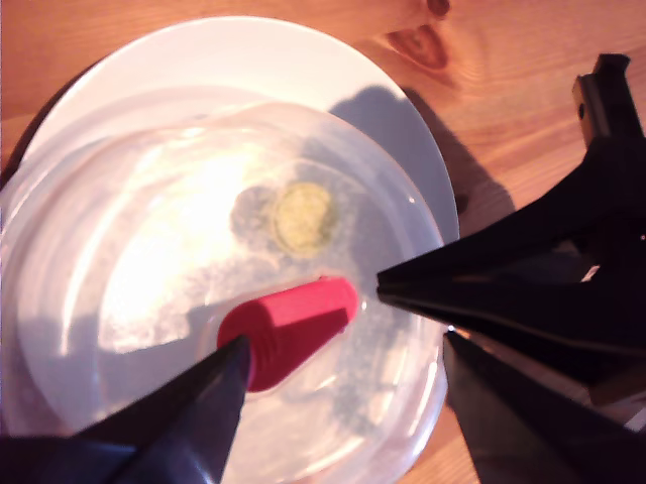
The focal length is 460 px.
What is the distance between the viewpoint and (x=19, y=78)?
16.7cm

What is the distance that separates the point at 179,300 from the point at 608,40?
13.13 inches

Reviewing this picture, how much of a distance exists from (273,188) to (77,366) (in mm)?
102

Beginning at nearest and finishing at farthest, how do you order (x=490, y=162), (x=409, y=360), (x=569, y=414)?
(x=569, y=414)
(x=409, y=360)
(x=490, y=162)

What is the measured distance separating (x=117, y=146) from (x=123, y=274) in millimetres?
48

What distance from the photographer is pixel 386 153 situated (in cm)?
21.7

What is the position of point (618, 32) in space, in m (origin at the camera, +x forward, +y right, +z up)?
(0.325, 0.202, 0.156)

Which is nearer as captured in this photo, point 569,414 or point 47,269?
point 569,414

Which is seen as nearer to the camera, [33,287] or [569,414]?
[569,414]

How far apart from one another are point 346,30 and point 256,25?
0.059 meters

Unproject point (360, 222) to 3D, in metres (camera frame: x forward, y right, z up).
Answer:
(0.216, 0.013, 0.014)

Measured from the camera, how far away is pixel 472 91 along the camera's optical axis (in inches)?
10.54

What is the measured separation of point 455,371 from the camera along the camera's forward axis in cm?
12.0

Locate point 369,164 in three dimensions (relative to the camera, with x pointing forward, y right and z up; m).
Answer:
(0.213, 0.017, 0.041)

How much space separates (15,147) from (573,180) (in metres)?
0.195

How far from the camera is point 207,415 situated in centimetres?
10.0

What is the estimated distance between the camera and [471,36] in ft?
0.867

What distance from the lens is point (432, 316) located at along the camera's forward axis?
160 mm

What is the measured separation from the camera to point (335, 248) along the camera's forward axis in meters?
0.214

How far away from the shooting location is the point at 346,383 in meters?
0.221

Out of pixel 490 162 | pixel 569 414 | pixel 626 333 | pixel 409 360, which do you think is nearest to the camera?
pixel 569 414

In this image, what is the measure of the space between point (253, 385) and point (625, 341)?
109 mm

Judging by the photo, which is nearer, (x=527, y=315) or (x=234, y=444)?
(x=527, y=315)
